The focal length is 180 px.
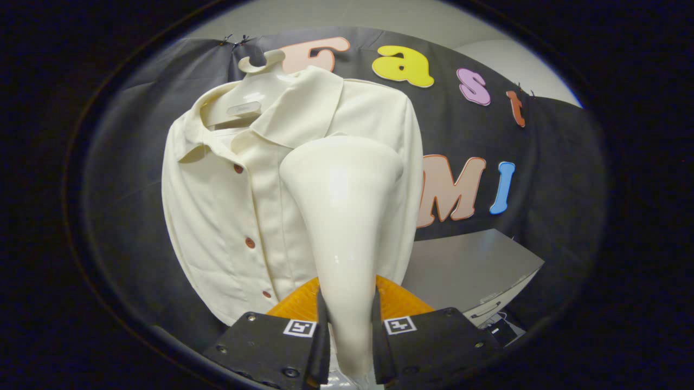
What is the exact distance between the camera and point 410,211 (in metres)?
0.219

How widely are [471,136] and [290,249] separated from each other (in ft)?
2.449

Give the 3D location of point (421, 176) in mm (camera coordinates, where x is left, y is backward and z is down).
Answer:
(-92, -222, -39)

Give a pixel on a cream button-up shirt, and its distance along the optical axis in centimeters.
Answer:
(227, 206), 17.4 centimeters

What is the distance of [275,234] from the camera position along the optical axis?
18.5 centimetres

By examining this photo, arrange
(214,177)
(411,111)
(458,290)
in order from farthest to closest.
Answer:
(458,290) > (411,111) > (214,177)

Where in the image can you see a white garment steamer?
(341,217)

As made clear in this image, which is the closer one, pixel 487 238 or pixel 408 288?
pixel 408 288

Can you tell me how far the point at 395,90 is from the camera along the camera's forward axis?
0.186 metres

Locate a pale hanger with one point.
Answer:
[255,80]

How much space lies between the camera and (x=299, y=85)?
147 mm

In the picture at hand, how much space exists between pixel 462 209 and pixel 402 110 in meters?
0.652

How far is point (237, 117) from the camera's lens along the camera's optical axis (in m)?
0.156

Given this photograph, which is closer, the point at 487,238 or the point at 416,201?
the point at 416,201

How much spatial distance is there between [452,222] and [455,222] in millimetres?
17

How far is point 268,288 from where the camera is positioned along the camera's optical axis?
202 millimetres

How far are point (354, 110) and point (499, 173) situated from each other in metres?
0.822

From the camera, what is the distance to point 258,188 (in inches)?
6.65

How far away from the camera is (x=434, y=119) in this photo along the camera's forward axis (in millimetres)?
518

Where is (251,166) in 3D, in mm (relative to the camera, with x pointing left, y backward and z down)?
(104, -160, -43)
